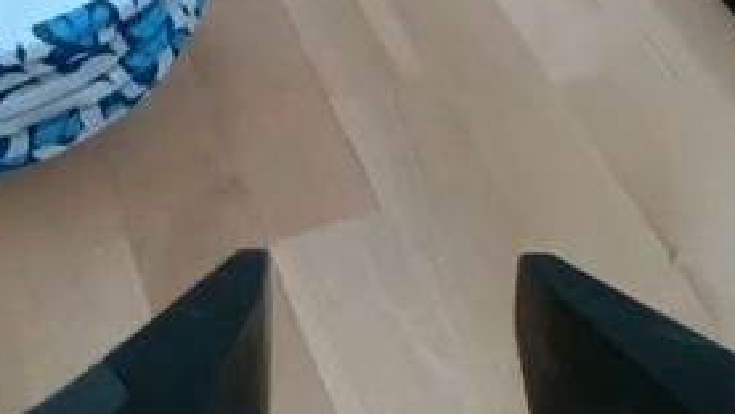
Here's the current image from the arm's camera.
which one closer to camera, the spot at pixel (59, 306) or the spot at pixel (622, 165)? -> The spot at pixel (59, 306).
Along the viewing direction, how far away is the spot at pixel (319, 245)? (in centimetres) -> 30.7 centimeters.
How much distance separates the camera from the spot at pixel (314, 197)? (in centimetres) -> 31.7 centimeters.
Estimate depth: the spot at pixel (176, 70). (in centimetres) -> 34.4 centimeters.
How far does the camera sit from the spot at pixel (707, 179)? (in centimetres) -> 33.3 centimeters.
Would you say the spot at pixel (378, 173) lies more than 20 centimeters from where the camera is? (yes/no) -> Yes.
